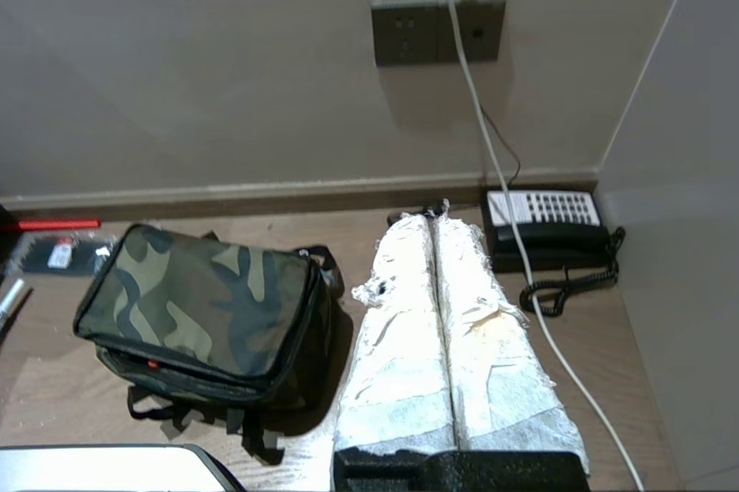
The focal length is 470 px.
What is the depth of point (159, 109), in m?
0.74
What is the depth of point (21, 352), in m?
0.81
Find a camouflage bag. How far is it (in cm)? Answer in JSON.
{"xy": [203, 317], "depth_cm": 63.3}
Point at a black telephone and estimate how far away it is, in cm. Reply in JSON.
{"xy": [569, 240], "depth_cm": 80.1}
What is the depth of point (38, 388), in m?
0.77
